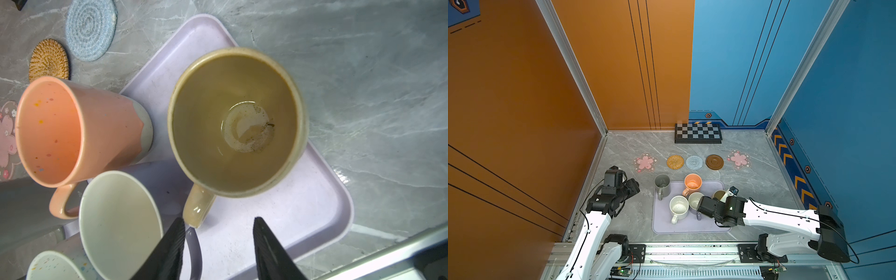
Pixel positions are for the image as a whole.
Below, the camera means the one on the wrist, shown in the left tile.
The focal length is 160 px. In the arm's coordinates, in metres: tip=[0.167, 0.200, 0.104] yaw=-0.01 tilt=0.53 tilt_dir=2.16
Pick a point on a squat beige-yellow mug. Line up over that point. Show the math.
Squat beige-yellow mug: pixel (235, 121)
Spot straight below the gripper: (242, 179)
Offset right in the picture: about -0.007 m
Offset up in the picture: about 0.063 m
Picture right, in the arm's axes = (cos(yaw), sin(yaw)) = (cos(-0.01), sin(-0.01)) = (1.000, -0.010)
Picture up, in the arm's axes = (-sin(yaw), cos(yaw)) = (0.010, 1.000)
Move = offset right * picture right + offset up * picture up = -0.007 * (1.000, -0.010) + 0.063 * (0.010, 1.000) = (-0.006, 0.063) m
Goal = tip + move = (0.167, 0.200) + (-0.006, 0.063) = (0.161, 0.263) m
Length of the move = sqrt((-0.006)^2 + 0.063^2) = 0.063 m
Lined up before the move (within 0.02 m)? 0.063 >= 0.02, so no
